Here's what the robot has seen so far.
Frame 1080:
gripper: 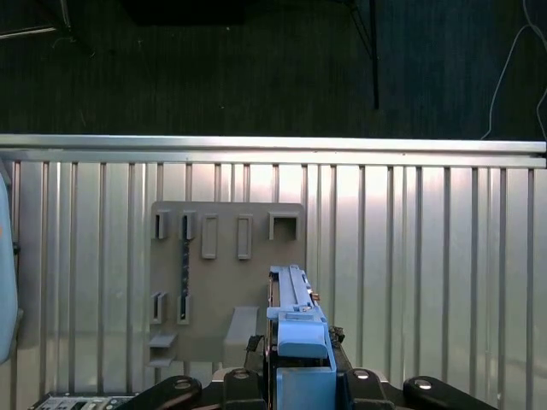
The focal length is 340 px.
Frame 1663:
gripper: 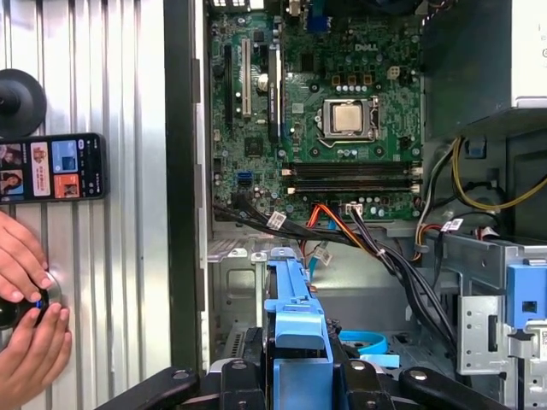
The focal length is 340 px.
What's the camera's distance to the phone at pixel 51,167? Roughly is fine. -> 40 centimetres
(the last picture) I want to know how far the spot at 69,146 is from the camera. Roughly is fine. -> 40 centimetres
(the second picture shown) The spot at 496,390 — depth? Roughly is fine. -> 27 centimetres
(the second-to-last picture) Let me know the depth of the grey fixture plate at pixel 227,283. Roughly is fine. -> 45 centimetres
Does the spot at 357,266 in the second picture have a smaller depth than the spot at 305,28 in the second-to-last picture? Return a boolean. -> true
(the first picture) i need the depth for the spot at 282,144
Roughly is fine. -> 46 centimetres
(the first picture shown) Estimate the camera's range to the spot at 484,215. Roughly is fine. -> 47 centimetres
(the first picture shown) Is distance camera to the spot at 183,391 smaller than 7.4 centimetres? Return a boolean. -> false
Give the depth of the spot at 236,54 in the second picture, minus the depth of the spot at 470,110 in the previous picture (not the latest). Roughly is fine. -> -91 centimetres
